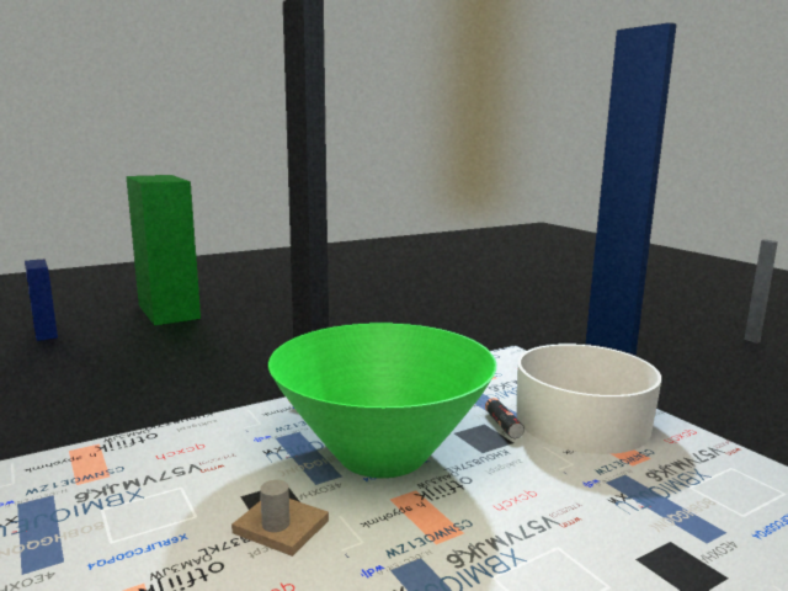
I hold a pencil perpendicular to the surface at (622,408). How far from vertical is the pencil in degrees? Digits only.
89
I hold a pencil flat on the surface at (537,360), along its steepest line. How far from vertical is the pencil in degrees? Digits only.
1
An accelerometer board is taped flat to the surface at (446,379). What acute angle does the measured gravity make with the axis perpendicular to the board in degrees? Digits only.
58
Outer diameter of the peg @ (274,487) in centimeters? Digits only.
2.5
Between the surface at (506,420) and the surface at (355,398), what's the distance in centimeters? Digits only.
18.1
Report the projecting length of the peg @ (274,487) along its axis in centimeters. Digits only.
3.7
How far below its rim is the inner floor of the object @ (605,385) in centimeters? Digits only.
6.8
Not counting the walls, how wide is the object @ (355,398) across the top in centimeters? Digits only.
23.4
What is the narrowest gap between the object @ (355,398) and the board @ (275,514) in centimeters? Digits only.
6.1
